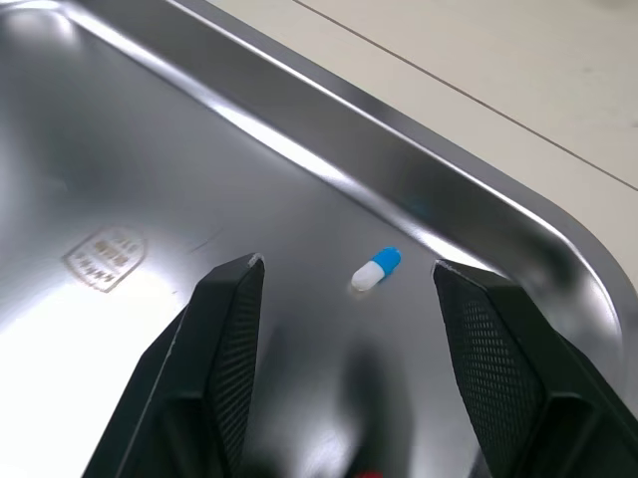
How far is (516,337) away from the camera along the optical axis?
63 mm

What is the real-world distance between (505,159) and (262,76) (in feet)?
0.377

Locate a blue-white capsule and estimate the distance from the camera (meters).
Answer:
[376, 270], 0.132 meters

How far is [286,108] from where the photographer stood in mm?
146

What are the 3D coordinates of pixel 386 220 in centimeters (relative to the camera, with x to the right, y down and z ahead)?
(2.5, -0.9, 14.5)

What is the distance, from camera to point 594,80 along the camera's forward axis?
0.740 ft

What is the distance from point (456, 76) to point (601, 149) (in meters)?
0.082

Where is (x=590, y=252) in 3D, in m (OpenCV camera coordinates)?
(0.086, 0.003, 0.121)

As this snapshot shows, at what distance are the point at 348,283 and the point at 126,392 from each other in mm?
82

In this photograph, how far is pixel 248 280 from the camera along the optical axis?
0.093 m

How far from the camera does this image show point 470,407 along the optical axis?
85 millimetres

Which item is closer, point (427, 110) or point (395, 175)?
point (395, 175)

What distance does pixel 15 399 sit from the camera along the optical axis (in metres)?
0.099

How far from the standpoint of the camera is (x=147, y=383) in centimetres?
6.1

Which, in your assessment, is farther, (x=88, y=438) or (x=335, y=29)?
(x=335, y=29)

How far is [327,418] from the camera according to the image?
0.109 meters

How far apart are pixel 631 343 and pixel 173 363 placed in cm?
12.2

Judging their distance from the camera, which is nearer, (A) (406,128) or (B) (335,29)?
(A) (406,128)
